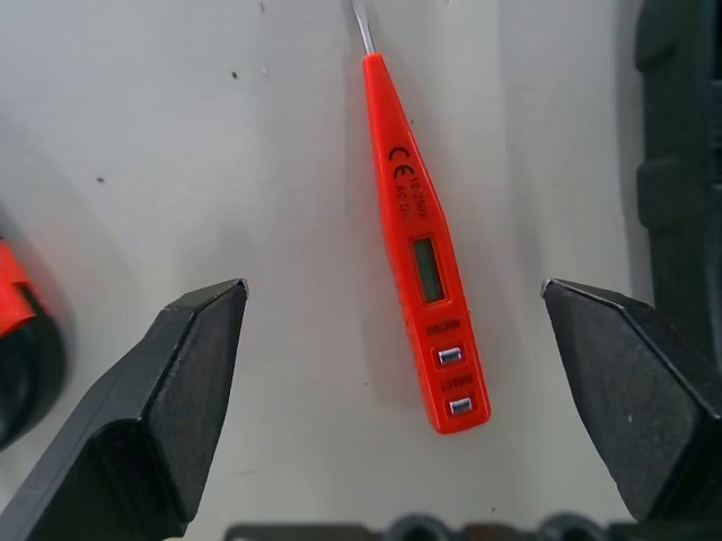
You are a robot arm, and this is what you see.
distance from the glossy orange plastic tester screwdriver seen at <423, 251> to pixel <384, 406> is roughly 5 cm
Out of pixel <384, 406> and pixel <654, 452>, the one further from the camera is pixel <384, 406>.
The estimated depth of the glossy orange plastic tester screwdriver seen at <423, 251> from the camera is 12 cm.
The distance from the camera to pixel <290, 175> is 12 cm.
